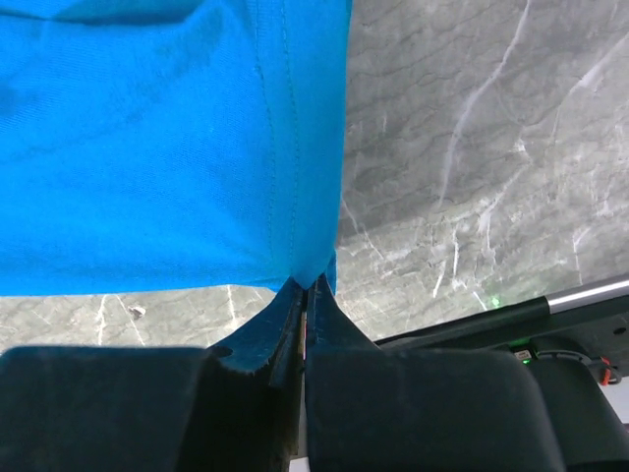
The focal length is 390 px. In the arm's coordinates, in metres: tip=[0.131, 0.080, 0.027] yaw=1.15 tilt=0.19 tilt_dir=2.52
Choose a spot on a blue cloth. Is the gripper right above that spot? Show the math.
Blue cloth: pixel (171, 128)
Going straight down, the gripper lands at: (308, 261)
Gap right in the image: about -0.044 m
Gap up in the image: about 0.055 m
Image right, in the arm's axes = (cos(yaw), sin(yaw)) = (cos(1.15), sin(1.15)) = (0.408, 0.913)
Image up, in the arm's axes = (-sin(yaw), cos(yaw)) = (-0.913, 0.408)
Move = gap right * image right + gap up * image up = -0.044 * (0.408, 0.913) + 0.055 * (-0.913, 0.408) = (-0.068, -0.018) m
Target = tip + move = (0.131, 0.080) + (-0.068, -0.018) = (0.063, 0.062) m
Length of the move = sqrt((-0.068)^2 + (-0.018)^2) = 0.070 m
Lined up (within 0.02 m)? 0.070 >= 0.02, so no
